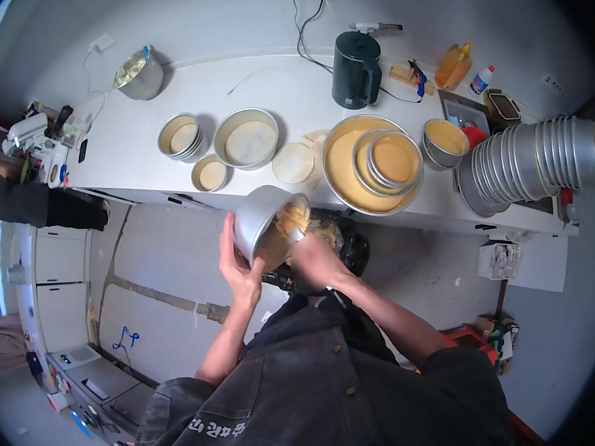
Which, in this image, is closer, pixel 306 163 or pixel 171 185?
pixel 306 163

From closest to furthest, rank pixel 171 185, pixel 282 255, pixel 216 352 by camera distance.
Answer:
pixel 216 352, pixel 282 255, pixel 171 185

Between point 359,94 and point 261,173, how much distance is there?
1.377ft

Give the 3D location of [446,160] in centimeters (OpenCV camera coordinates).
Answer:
(49.0, -19.7, 61.1)

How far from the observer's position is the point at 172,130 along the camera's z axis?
71.2 cm

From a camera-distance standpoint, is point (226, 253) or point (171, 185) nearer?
point (226, 253)

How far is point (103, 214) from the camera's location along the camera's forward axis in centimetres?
165.9

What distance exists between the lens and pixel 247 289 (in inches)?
13.99

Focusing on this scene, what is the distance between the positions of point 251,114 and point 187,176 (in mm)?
380

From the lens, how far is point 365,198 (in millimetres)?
701

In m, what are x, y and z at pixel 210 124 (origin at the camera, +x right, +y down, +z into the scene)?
(-0.338, -0.389, 0.794)

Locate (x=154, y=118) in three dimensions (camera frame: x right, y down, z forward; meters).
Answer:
(-0.660, -0.488, 0.833)

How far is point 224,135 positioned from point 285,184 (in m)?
0.286

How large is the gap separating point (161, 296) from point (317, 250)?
1.680 metres

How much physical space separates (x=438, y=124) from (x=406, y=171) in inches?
8.44

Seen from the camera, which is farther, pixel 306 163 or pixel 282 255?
pixel 306 163

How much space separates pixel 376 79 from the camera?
1.674 ft

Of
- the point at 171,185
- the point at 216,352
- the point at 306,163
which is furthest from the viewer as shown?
the point at 171,185

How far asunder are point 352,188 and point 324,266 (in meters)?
0.350

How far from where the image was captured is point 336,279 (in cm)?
41.4

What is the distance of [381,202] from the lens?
0.704 meters

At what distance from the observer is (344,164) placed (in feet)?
2.310

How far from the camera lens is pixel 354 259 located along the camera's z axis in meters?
0.879
